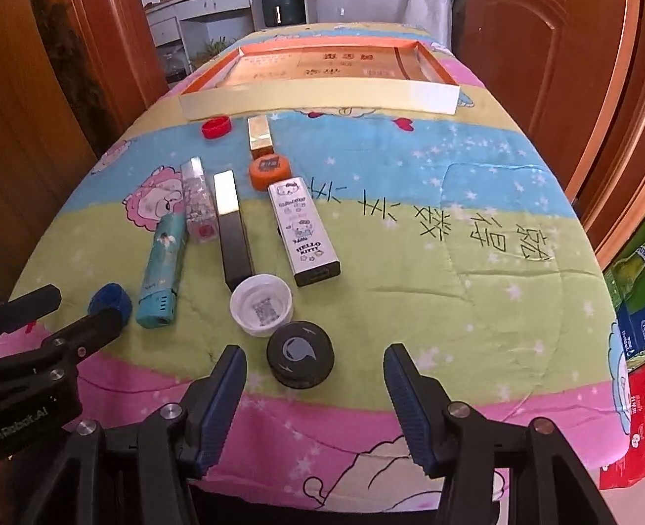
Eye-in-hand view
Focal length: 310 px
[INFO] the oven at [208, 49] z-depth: not found
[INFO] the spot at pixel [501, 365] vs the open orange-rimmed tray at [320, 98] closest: the spot at pixel [501, 365]
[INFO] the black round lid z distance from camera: 12.5 cm
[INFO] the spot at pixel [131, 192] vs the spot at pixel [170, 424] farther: the spot at pixel [131, 192]
